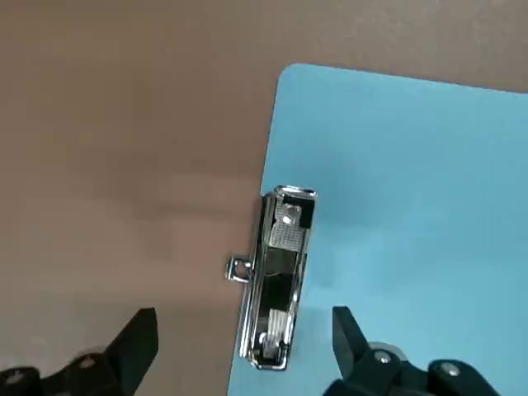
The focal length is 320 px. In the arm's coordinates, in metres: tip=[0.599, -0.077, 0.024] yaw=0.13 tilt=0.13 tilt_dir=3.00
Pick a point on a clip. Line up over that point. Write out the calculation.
Clip: at (278, 276)
Where the gripper would land: (251, 301)
Gap right in the image ≈ 0.014 m
Gap up in the image ≈ 0.014 m
Image right, in the arm's axes = (cos(yaw), sin(yaw)) = (cos(0.13), sin(0.13)) = (0.992, 0.130)
Image up, in the arm's axes = (-sin(yaw), cos(yaw)) = (-0.130, 0.992)
Move = gap right × image right + gap up × image up = 0.014 × (0.992, 0.130) + 0.014 × (-0.130, 0.992) = (0.012, 0.016) m
New position = tip + move = (0.599, -0.077) + (0.012, 0.016) = (0.611, -0.061) m
Distance to move = √(0.012² + 0.016²) = 0.02000 m
Already lined up (within 0.02 m)? 0.02000 ≥ 0.02, so no
